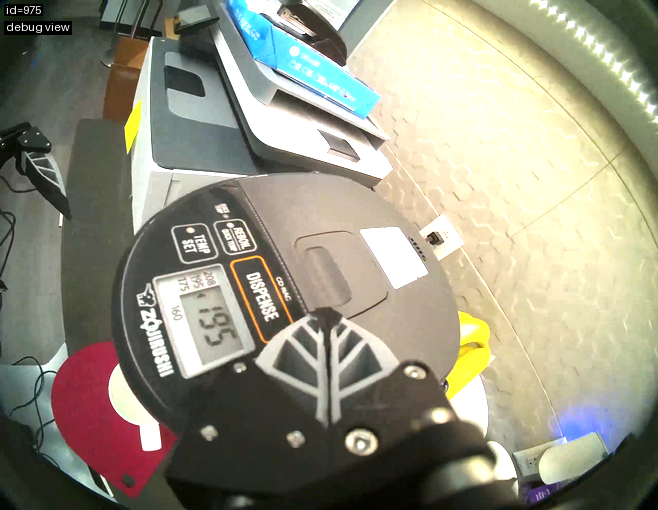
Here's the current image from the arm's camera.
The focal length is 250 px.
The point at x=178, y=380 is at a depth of 8 cm.
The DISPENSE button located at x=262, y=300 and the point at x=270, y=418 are 7 cm apart.
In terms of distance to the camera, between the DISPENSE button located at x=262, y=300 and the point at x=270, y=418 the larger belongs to the DISPENSE button located at x=262, y=300.
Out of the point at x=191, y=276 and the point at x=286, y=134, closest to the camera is the point at x=191, y=276.
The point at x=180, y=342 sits 9 cm from the camera.
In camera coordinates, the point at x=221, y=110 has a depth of 37 cm.
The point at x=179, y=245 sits 11 cm from the camera.
